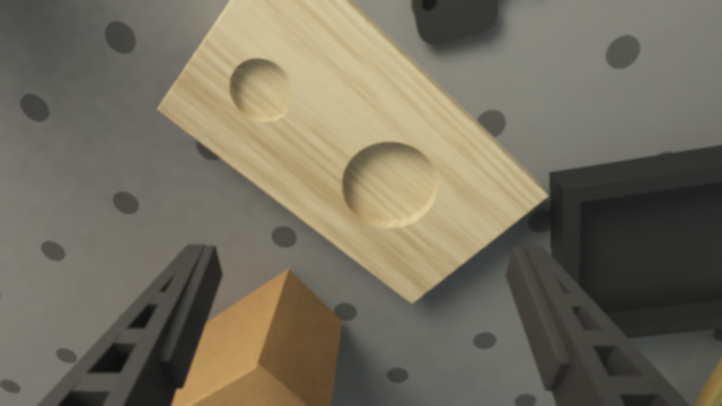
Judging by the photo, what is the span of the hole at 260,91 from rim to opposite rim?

1.7 centimeters

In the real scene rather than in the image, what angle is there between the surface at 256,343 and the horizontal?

90°

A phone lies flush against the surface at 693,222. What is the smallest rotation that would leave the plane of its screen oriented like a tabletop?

0°

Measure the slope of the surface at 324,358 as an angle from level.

90°

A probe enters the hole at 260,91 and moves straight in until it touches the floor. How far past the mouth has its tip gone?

0.3 centimeters

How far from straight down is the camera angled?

28°

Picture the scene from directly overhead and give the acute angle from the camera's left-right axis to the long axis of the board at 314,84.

42°

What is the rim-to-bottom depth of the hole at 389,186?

0.5 centimeters

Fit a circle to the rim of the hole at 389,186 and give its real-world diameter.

2.9 centimeters

